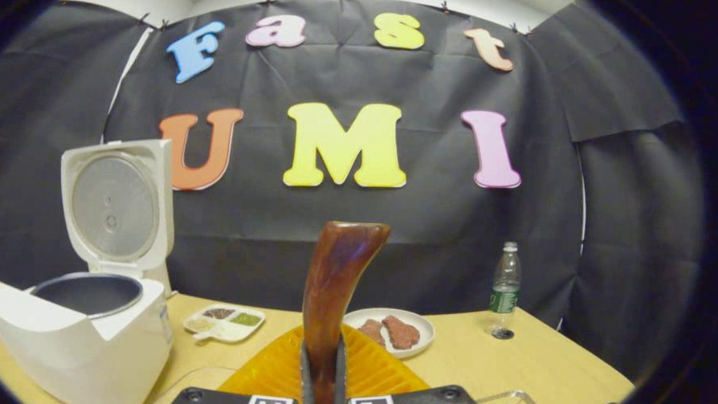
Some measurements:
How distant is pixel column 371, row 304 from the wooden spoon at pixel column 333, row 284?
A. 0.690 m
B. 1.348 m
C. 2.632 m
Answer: A.
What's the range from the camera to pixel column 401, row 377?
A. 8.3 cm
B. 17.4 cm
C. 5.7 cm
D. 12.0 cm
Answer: A.
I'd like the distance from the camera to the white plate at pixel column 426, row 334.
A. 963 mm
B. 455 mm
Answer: B.
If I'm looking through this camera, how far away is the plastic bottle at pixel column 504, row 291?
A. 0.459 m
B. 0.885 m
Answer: A.
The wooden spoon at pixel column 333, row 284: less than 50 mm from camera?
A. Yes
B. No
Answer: B.
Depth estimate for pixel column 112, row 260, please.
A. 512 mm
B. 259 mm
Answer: B.
